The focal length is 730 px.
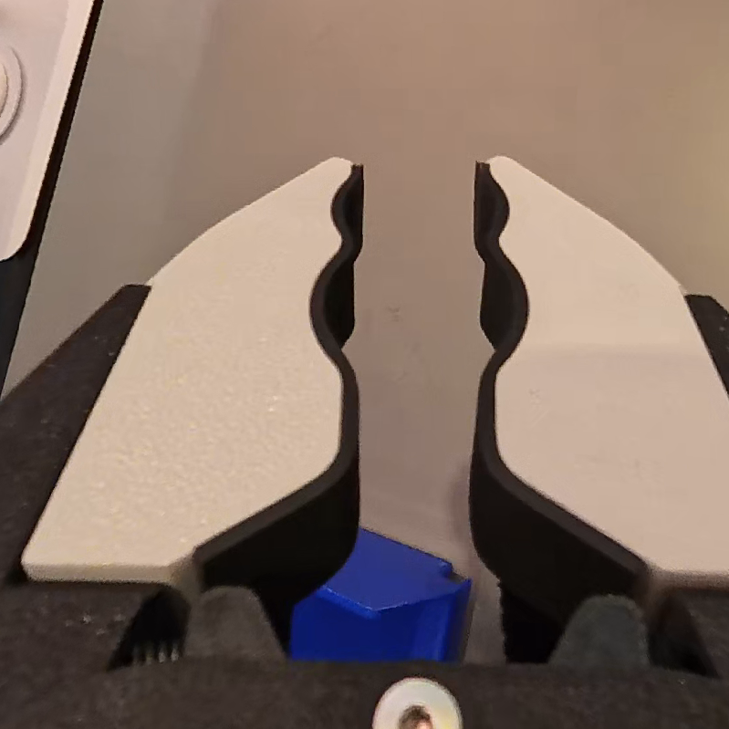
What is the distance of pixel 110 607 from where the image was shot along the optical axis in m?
0.067

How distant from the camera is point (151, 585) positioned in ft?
0.225

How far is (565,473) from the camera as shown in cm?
7.4

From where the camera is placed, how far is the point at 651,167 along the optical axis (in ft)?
1.100

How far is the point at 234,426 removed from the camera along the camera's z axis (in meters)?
0.080

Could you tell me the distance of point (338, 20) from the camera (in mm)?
410

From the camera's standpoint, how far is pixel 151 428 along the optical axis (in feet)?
0.264

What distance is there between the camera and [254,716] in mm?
57

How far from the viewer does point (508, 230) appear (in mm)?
104
